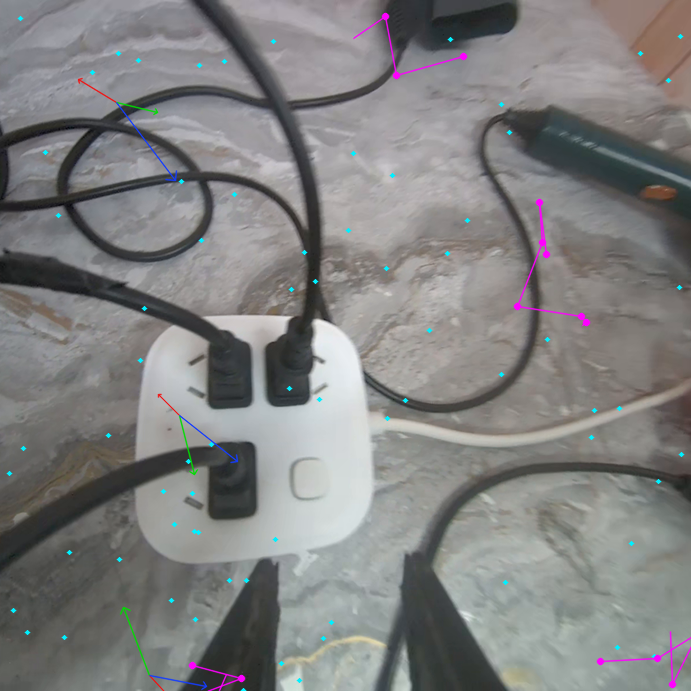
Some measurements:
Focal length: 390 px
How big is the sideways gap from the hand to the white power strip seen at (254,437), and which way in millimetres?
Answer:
Left 36 mm.
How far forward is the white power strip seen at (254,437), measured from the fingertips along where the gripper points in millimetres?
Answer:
About 66 mm.
